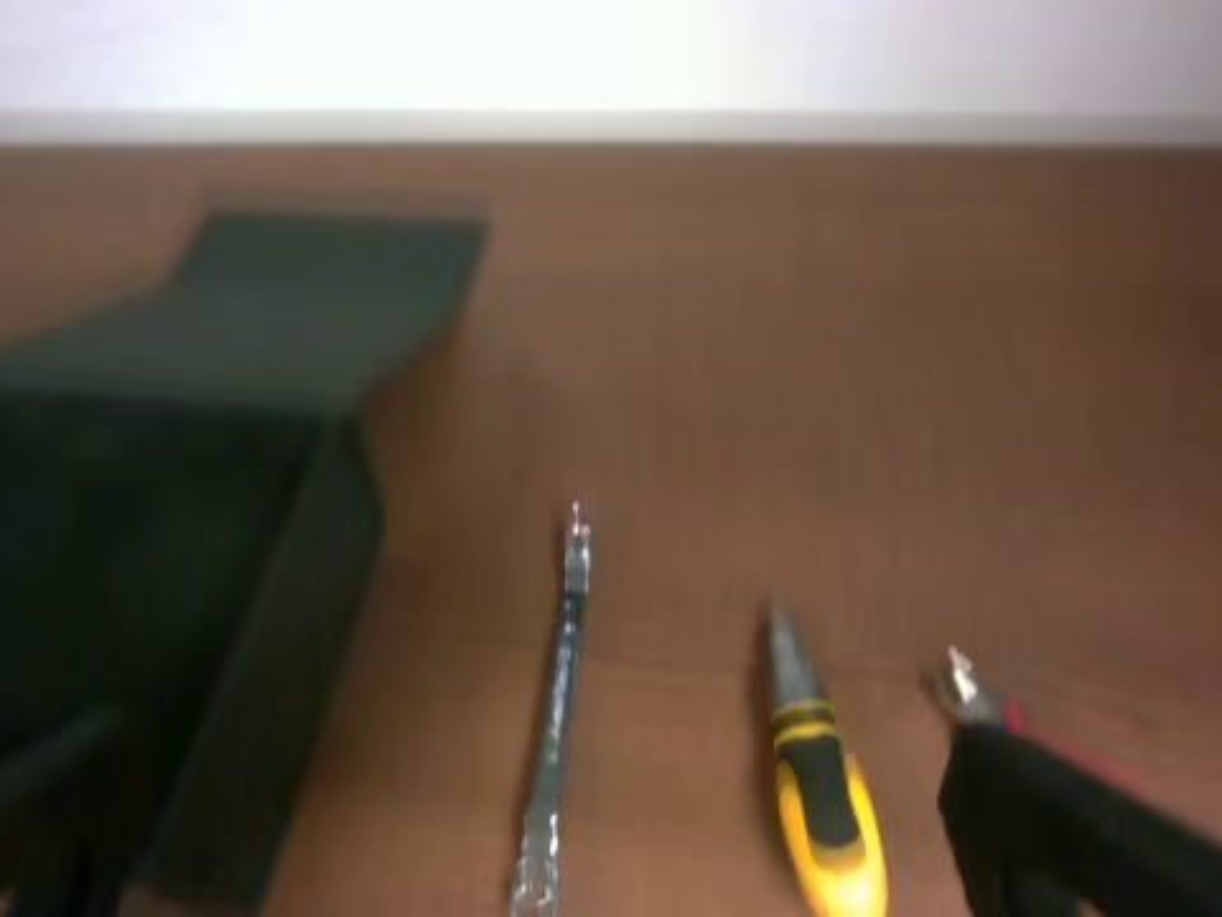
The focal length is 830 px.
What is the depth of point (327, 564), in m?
0.329
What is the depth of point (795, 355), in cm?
44.4
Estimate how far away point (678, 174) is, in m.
0.557
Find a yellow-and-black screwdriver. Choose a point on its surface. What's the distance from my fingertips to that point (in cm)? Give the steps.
Where the fingertips would meet: pixel (540, 759), depth ≈ 9.5 cm
Yellow-and-black screwdriver: pixel (823, 803), depth ≈ 27.5 cm
Ahead = object depth - fingertip depth = 27.5 - 9.5 = 18.0 cm
Right of the fingertips ≈ 9.4 cm
Down from the fingertips ≈ 8.2 cm
Distance = √(ahead² + right² + down²) = √(18.0² + 9.4² + 8.2²) = 21.9 cm
